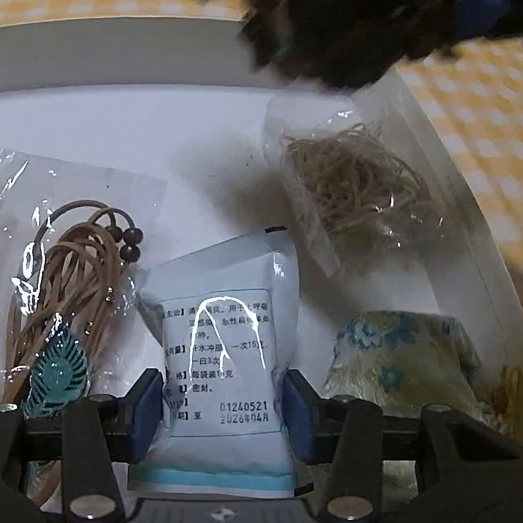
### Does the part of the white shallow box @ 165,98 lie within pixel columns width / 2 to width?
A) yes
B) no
B

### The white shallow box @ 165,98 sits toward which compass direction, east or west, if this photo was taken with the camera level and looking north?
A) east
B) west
B

